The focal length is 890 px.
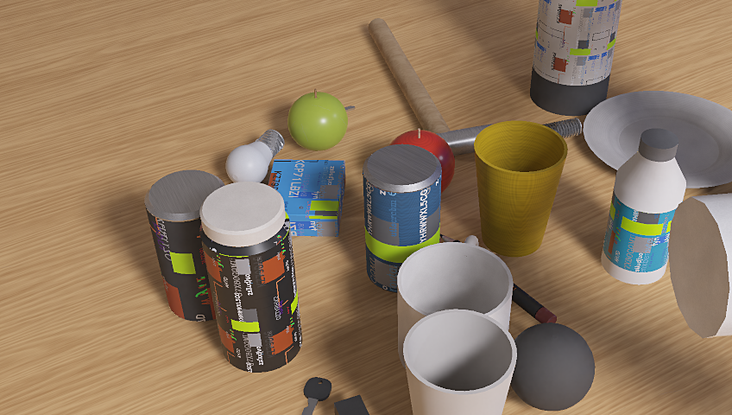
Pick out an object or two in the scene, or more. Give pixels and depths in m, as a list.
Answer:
- bulb [254, 157]: 0.902 m
- jar [251, 275]: 0.657 m

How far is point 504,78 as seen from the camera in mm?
1081

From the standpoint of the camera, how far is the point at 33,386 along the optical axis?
2.389ft

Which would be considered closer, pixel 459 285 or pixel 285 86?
pixel 459 285

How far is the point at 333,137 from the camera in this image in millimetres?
945

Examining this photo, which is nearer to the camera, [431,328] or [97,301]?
[431,328]

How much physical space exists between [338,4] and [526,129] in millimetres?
513

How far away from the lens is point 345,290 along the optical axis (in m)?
0.80

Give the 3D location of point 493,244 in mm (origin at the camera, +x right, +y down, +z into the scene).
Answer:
(119, 34, 831)

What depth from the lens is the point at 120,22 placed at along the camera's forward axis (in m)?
1.22

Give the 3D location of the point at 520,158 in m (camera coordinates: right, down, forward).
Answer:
(0.145, -0.046, 0.836)

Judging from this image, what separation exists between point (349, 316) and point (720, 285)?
36.9 cm

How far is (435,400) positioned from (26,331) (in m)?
0.39

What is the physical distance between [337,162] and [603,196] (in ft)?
0.89

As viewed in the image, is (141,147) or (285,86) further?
(285,86)

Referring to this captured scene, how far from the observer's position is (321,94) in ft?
3.12

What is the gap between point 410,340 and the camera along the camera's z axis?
0.61 m

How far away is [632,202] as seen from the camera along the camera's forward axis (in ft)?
2.46
